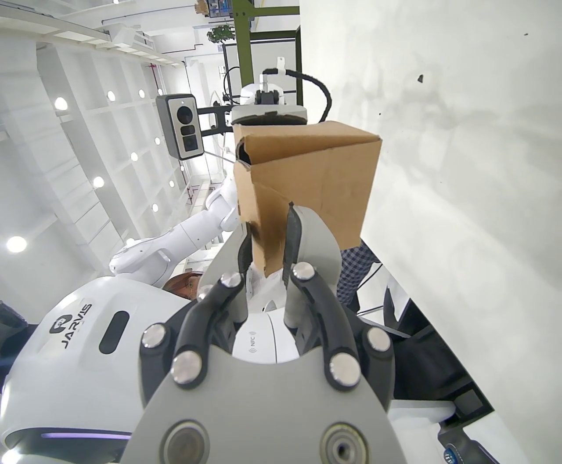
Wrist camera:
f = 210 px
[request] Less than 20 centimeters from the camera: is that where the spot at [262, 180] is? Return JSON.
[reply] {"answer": true}
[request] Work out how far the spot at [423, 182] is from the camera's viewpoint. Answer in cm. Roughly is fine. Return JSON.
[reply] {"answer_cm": 23}
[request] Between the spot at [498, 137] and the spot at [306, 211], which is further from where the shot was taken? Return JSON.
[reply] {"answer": "spot at [498, 137]"}
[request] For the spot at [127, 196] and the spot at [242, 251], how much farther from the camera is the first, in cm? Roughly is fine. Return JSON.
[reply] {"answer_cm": 434}
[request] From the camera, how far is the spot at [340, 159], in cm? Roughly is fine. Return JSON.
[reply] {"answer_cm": 13}
